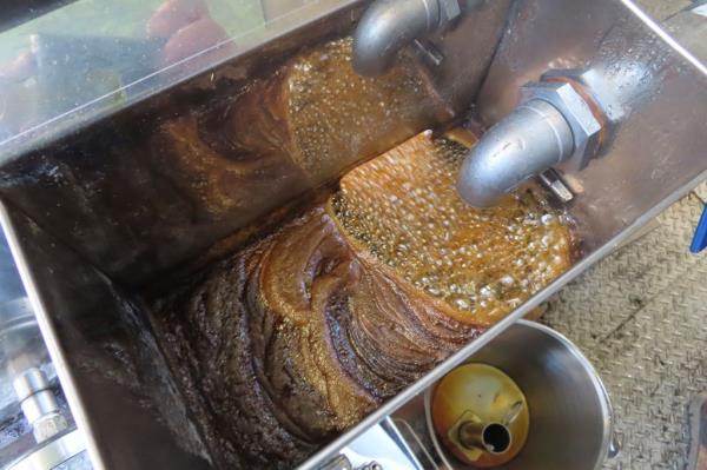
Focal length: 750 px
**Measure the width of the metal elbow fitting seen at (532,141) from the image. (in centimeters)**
Width-wise, the metal elbow fitting seen at (532,141) comes in at 4.2 centimeters.

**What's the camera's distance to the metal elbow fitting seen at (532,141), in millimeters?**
The estimated depth of the metal elbow fitting seen at (532,141) from the camera is 458 millimeters.

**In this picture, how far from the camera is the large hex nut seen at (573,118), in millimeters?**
Relative to the camera, the large hex nut seen at (573,118) sits at a depth of 460 millimeters.

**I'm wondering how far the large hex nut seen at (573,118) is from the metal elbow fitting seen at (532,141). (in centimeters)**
The distance from the metal elbow fitting seen at (532,141) to the large hex nut seen at (573,118) is 3.0 centimeters.

